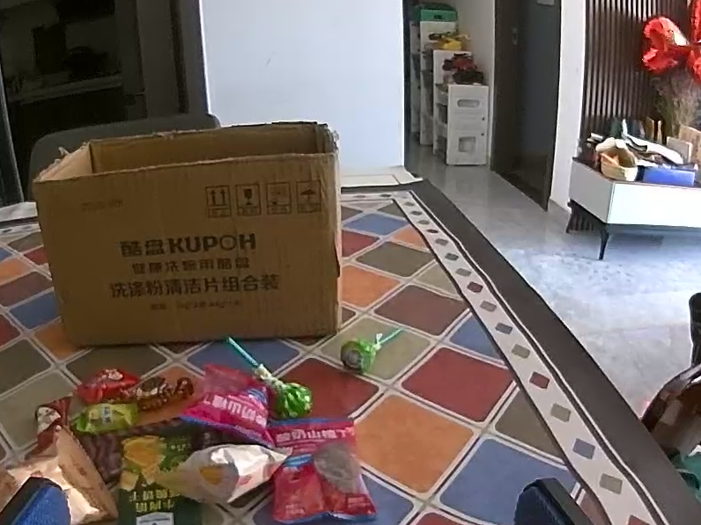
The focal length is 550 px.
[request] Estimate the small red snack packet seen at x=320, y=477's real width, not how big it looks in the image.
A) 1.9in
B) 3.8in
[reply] A)
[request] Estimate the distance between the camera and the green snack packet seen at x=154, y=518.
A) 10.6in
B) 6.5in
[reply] A)
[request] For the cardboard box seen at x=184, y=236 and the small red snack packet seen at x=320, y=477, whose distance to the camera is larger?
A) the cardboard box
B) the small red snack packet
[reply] A)
